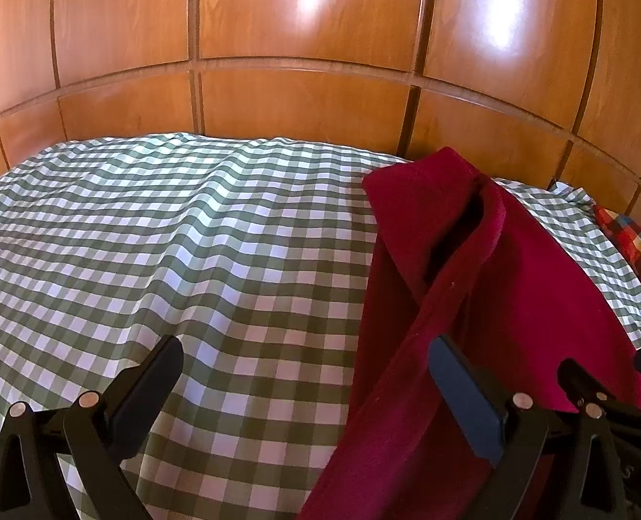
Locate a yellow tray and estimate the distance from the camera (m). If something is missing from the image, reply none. none
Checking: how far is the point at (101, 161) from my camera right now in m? 0.389 m.
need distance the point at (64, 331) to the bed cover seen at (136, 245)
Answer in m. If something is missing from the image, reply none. 0.122 m.
